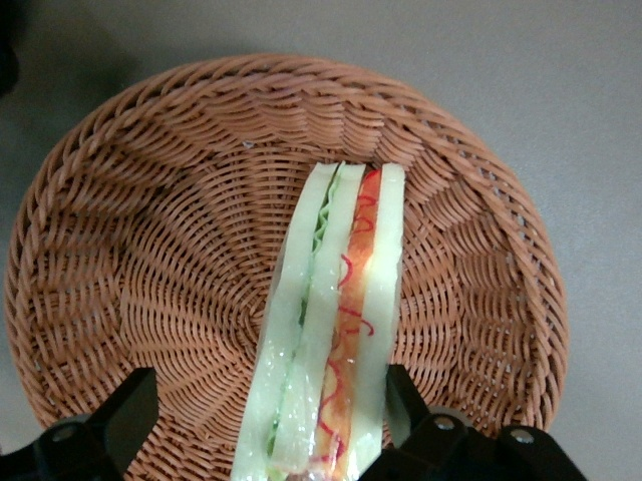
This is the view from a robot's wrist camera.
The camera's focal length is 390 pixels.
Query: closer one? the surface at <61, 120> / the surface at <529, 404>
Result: The surface at <529, 404>.
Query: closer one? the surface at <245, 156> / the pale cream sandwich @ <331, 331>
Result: The pale cream sandwich @ <331, 331>.
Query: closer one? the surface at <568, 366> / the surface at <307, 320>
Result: The surface at <307, 320>.
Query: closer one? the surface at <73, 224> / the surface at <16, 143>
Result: The surface at <73, 224>.
